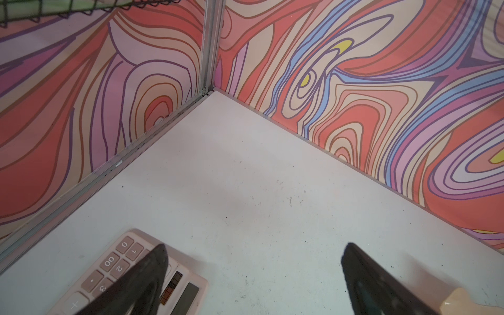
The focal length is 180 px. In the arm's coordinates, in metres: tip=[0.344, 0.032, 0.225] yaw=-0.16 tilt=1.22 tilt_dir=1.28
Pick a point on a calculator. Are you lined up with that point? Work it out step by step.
Calculator: at (184, 285)
Spot straight below the gripper: (204, 296)
Offset right in the image: about -0.026 m
Offset up in the image: about 0.011 m
Image right, in the arm's axes = (cos(yaw), sin(yaw)) = (cos(-0.16), sin(-0.16)) = (0.987, -0.159)
Image up, in the arm's axes = (-sin(yaw), cos(yaw)) = (0.159, 0.987)
Move = offset right * image right + offset up * image up = -0.026 * (0.987, -0.159) + 0.011 * (0.159, 0.987) = (-0.024, 0.015) m
Goal = tip + move = (0.344, 0.032) + (-0.024, 0.015) = (0.320, 0.047) m
Length of the move = sqrt((-0.024)^2 + 0.015^2) = 0.028 m
Lined up (within 0.02 m)? 0.028 >= 0.02, so no
